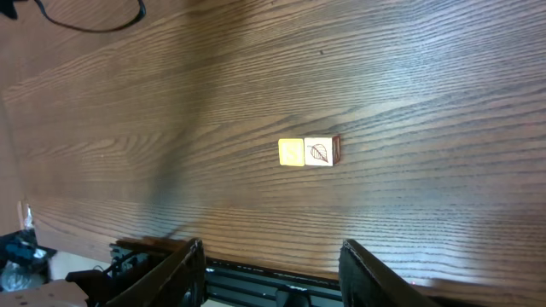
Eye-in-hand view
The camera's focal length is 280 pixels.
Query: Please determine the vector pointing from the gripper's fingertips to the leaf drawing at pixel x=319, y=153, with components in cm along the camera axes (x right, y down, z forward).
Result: (5.1, -3.4, 19.3)
